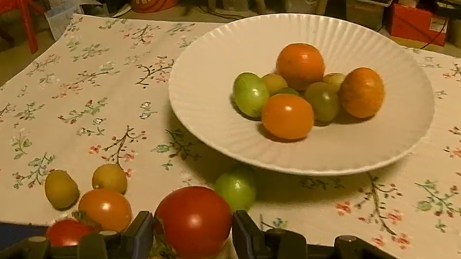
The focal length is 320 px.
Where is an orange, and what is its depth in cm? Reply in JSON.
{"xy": [361, 91], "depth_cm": 20.3}
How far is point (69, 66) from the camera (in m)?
0.398
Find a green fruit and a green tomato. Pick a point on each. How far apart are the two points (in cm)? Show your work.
Green fruit: pixel (320, 95), depth ≈ 22.6 cm
Green tomato: pixel (251, 95), depth ≈ 22.8 cm
Difference in the image plane ≈ 5.4 cm
Depth difference = 22.8 − 22.6 = 0.2 cm
Distance = √(difference in the image plane² + depth difference²) = √(5.4² + 0.2²) = 5.4 cm
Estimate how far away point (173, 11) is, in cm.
136.0
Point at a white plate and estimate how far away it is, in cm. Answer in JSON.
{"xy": [202, 75], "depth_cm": 26.3}
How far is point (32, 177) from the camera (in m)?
0.257
